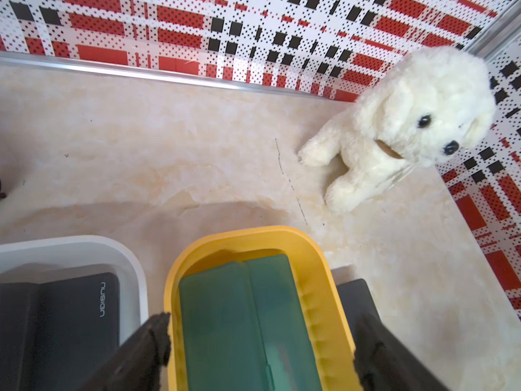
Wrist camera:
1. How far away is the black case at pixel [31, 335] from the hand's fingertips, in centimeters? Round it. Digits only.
20
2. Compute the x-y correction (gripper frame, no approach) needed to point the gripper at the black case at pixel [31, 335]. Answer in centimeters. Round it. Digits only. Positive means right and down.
(-17, 9)
